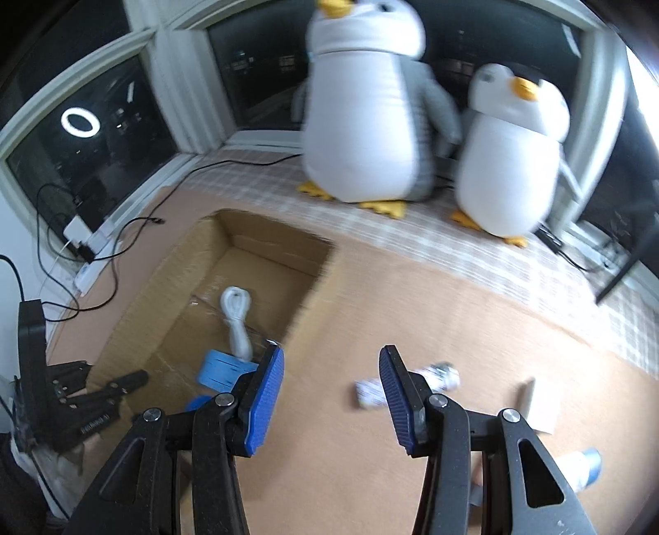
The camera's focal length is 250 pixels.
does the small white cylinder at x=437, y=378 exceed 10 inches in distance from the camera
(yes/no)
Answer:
No.
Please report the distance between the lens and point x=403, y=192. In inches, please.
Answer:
The depth is 11.1 inches.
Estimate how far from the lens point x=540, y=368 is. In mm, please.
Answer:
About 177 millimetres from the camera.
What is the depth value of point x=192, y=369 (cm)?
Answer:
That's 21.7 centimetres.
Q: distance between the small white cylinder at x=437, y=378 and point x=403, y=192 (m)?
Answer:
That's roughly 0.211 metres.
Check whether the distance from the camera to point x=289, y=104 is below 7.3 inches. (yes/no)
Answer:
No.
